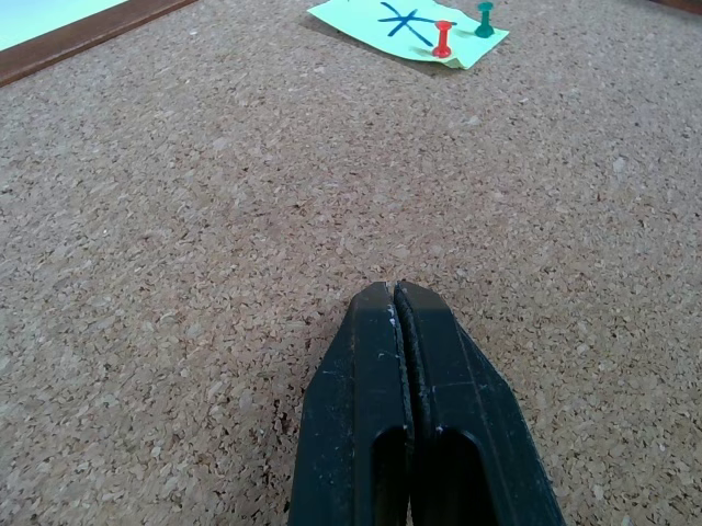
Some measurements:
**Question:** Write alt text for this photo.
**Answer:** A black gripper reaches over a speckled cork surface toward a pale green note with two pushpins.

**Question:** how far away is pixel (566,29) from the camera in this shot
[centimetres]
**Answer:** Estimated at 19.6 cm.

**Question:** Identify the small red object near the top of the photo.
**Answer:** It is a red pushpin.

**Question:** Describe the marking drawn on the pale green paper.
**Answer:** Blue crossing lines, like an asterisk

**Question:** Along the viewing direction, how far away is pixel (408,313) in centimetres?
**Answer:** Close to 8.5 cm.

